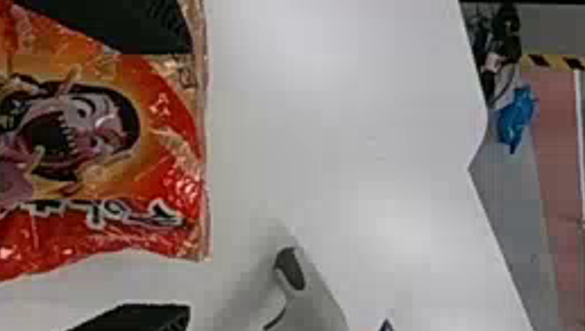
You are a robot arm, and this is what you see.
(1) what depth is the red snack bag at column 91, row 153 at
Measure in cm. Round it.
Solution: 25 centimetres
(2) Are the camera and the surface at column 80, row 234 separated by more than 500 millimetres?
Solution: no
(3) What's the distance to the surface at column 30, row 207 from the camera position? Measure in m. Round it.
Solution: 0.24 metres
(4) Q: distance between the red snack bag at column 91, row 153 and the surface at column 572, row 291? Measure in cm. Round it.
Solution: 614 centimetres
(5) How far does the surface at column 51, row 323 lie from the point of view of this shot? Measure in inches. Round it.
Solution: 12 inches
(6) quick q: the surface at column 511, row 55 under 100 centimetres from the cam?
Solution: no
